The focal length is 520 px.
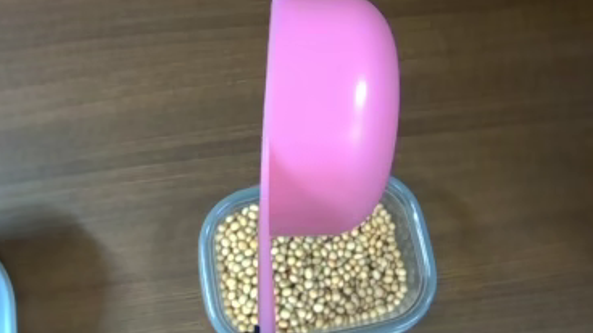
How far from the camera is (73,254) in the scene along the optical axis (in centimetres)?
42.9

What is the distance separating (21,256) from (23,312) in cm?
4.7

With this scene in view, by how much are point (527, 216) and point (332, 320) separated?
0.198 m

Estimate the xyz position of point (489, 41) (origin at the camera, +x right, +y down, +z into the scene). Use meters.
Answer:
(0.179, -0.117, 0.495)

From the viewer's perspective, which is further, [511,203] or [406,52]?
[406,52]

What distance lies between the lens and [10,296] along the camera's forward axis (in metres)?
0.404

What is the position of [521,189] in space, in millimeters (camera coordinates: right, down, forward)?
(191, 19, 455)

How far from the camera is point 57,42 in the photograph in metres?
0.484

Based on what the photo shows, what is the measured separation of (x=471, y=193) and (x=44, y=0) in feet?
1.439

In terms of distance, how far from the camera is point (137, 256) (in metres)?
0.430

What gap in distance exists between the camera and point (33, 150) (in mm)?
453

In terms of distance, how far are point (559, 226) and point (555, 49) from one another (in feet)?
0.549

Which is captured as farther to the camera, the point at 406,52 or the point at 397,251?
the point at 406,52

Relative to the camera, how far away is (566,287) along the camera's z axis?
17.03 inches

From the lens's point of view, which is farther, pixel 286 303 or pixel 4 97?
pixel 4 97

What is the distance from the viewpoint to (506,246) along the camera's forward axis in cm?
44.1

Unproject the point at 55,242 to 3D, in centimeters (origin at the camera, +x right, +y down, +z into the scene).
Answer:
(-20.4, 6.4, 43.1)

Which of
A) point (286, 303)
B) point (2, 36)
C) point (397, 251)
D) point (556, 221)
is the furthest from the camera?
point (2, 36)

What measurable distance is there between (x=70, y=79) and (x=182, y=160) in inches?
5.30

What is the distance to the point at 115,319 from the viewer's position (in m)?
0.415

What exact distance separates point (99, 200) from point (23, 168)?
0.251 feet

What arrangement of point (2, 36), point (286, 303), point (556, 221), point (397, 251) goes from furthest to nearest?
point (2, 36), point (556, 221), point (397, 251), point (286, 303)

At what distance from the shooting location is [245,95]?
473mm
